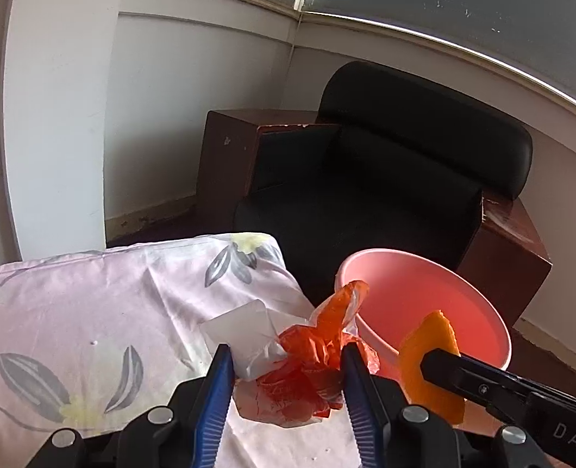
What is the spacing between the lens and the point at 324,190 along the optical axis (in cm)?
104.7

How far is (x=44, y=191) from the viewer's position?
66.4cm

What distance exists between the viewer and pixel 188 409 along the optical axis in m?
0.08

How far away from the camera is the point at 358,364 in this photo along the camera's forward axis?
0.326ft

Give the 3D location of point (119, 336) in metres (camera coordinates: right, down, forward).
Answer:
(-0.147, 0.086, 0.255)

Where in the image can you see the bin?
[444,308]

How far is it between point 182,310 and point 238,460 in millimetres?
152

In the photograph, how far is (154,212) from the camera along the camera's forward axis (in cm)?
128.7

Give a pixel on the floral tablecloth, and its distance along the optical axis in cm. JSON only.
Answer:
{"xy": [74, 308], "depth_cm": 26.3}

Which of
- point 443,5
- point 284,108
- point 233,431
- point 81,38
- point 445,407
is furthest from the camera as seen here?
point 284,108

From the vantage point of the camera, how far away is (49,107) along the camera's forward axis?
0.58 metres

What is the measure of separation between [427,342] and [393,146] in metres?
1.05

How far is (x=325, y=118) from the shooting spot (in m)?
1.20

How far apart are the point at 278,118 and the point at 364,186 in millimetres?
383

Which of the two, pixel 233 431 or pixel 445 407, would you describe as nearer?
pixel 445 407

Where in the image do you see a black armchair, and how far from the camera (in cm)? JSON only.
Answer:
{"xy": [400, 161], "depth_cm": 107.4}

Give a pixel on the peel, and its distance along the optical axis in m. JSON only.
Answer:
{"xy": [428, 341], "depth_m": 0.169}

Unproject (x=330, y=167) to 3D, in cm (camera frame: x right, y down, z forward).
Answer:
(15.0, -23.9, 118.1)

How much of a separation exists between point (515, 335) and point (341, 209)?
1.04 meters

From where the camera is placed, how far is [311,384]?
0.11m

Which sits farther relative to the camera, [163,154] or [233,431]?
[163,154]
